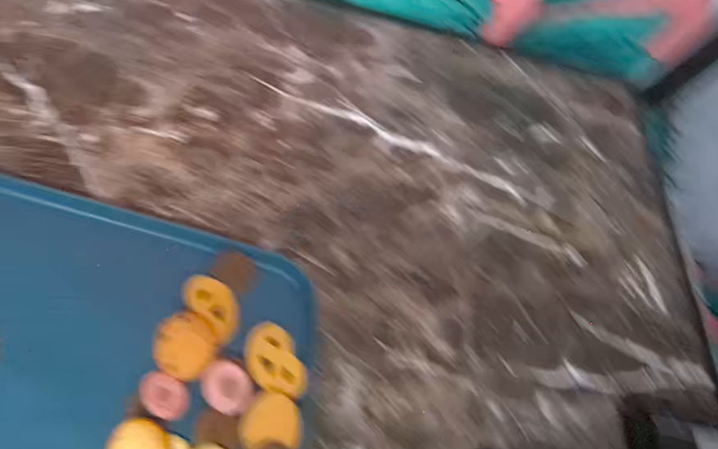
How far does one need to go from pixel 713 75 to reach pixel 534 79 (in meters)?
0.188

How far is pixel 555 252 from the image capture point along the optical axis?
0.575 m

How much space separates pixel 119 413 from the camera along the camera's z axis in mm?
343

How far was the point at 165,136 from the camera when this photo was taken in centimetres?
44.5

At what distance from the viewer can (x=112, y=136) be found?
1.384ft

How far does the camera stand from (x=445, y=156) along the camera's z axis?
57.1cm

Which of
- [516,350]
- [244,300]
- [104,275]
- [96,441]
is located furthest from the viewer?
[516,350]

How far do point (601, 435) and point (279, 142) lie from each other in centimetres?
32.8

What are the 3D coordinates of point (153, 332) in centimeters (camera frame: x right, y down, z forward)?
(-14.5, 7.3, 37.3)

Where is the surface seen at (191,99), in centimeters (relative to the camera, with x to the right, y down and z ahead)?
(-15.0, -10.5, 47.2)

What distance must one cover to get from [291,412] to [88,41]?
342 mm

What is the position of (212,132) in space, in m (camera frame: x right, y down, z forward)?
(-0.129, -0.075, 0.467)

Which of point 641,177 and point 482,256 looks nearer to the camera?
point 482,256

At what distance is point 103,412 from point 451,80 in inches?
18.20

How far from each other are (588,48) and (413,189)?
0.311 m

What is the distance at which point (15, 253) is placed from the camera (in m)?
0.348

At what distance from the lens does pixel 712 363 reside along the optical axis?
0.594m

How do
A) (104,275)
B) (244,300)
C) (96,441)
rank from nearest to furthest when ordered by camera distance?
(96,441), (104,275), (244,300)

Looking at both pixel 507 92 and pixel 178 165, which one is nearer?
pixel 178 165

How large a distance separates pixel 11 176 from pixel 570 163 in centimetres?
53.7

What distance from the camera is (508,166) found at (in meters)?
0.599

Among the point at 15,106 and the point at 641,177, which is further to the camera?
the point at 641,177

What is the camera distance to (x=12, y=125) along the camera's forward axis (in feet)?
1.264
